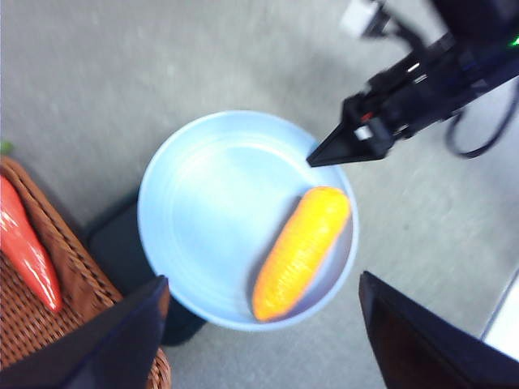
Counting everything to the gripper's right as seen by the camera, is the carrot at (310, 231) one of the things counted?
yes
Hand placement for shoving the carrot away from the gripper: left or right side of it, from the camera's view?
left
